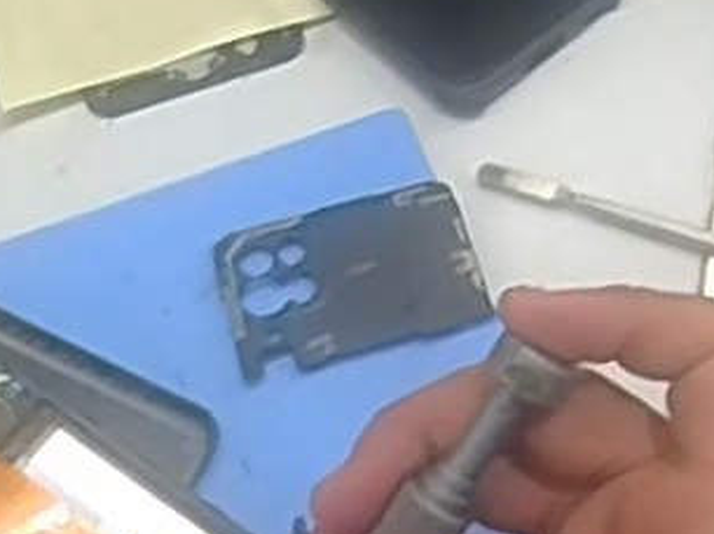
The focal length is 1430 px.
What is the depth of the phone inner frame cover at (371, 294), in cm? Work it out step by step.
Edge pixels: (224, 311), (473, 246)
Actual size ~ 7.3 cm
Size in the image = sqrt((473 - 224)**2 + (311 - 246)**2) = 257 px
Distance = focal length * actual size / size in the image = 1430 * 7.3 / 257 = 40.6 cm
